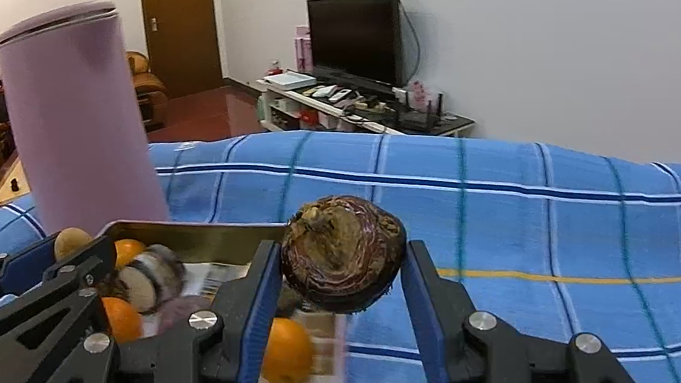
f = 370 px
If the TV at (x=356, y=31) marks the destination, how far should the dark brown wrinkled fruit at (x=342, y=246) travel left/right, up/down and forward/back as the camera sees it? 3.4 inches right / 27.0 inches up / 69.4 inches forward
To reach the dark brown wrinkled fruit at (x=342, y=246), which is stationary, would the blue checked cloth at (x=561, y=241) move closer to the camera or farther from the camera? closer
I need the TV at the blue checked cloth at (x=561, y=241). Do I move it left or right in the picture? right
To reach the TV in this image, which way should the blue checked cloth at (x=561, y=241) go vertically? up
